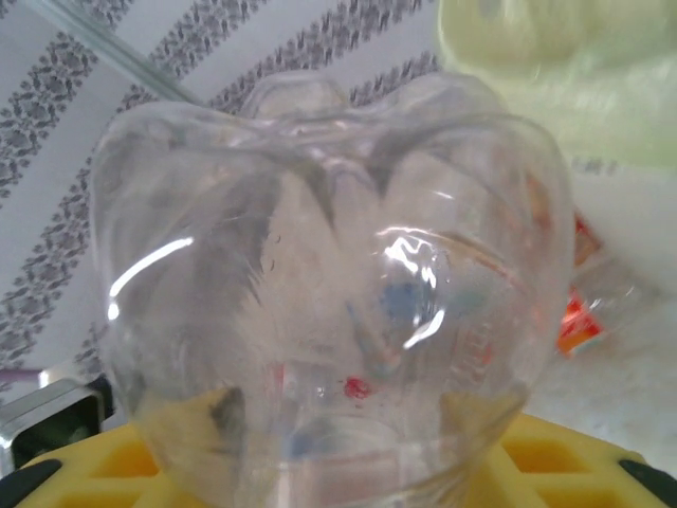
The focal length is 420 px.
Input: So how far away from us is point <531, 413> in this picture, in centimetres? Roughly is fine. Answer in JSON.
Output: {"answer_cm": 40}
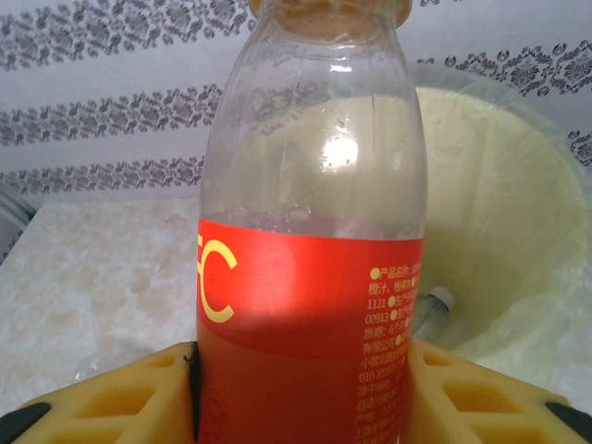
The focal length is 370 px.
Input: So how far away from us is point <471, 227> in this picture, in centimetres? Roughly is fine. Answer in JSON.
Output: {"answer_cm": 39}
